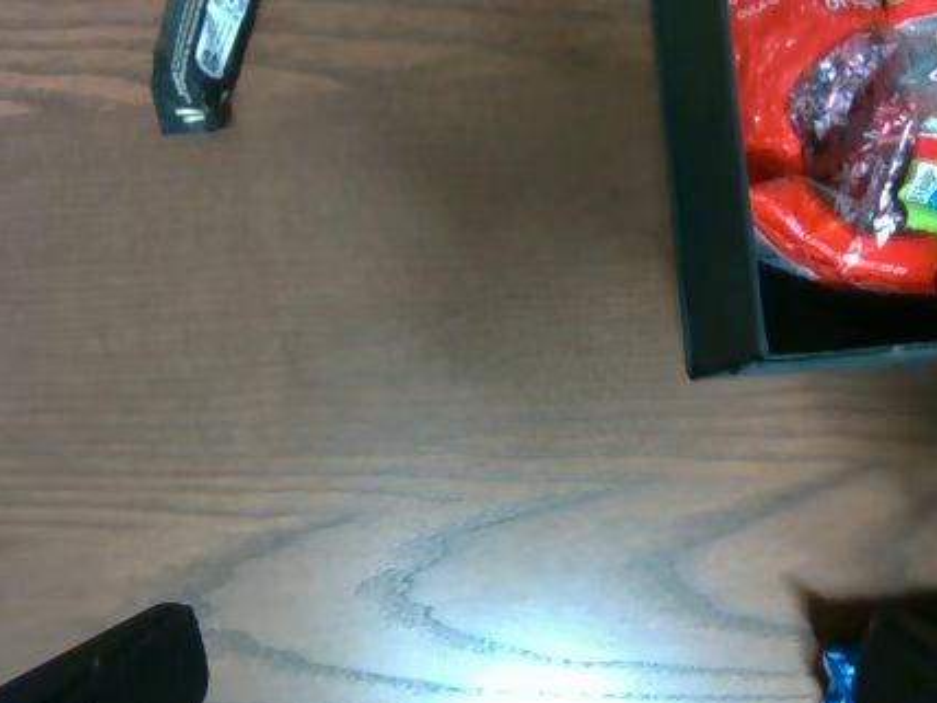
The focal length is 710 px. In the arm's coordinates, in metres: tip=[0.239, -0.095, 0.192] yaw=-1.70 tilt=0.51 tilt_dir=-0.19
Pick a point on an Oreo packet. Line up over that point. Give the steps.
Oreo packet: at (200, 51)
Where the gripper would land: (504, 504)
Offset right in the image: about -0.123 m
Offset up in the image: about 0.180 m
Image right, in the arm's axes = (cos(yaw), sin(yaw)) = (cos(-1.70), sin(-1.70)) = (-0.129, -0.992)
Image up, in the arm's axes = (-sin(yaw), cos(yaw)) = (0.992, -0.129)
Move = offset right * image right + offset up * image up = -0.123 * (-0.129, -0.992) + 0.180 * (0.992, -0.129) = (0.194, 0.099) m
Target = tip + move = (0.239, -0.095) + (0.194, 0.099) = (0.433, 0.004) m
Length of the move = sqrt(0.194^2 + 0.099^2) = 0.218 m
Lined up to begin with (within 0.02 m)? 0.218 >= 0.02, so no
